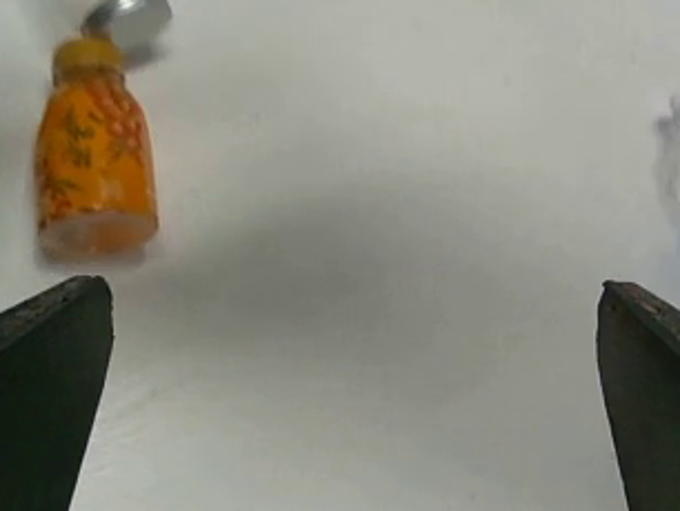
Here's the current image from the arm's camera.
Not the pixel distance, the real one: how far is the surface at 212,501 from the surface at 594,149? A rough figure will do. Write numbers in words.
Fifteen inches.

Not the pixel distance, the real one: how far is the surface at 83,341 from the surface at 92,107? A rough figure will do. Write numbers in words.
Fourteen inches.

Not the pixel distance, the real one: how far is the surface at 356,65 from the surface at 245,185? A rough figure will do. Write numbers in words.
Five inches.

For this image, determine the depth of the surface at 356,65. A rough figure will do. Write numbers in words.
Twenty-four inches.

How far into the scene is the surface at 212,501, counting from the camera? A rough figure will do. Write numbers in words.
Nineteen inches.

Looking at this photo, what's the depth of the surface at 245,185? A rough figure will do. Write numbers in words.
Twenty-two inches.

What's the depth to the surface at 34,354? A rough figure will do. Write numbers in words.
Five inches.

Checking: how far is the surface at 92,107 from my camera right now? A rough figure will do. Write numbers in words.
Eighteen inches.

